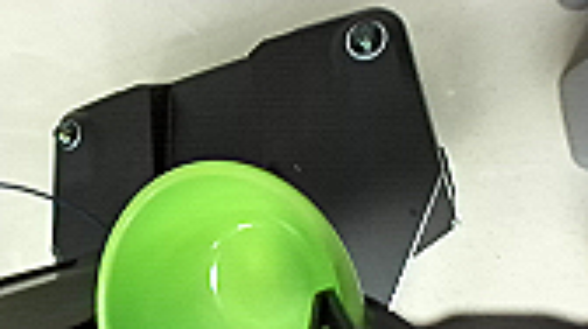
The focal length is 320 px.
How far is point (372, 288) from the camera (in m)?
0.371
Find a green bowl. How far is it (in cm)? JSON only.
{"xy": [229, 253], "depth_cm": 17.1}
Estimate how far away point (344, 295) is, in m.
0.133
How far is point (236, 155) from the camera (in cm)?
50.2
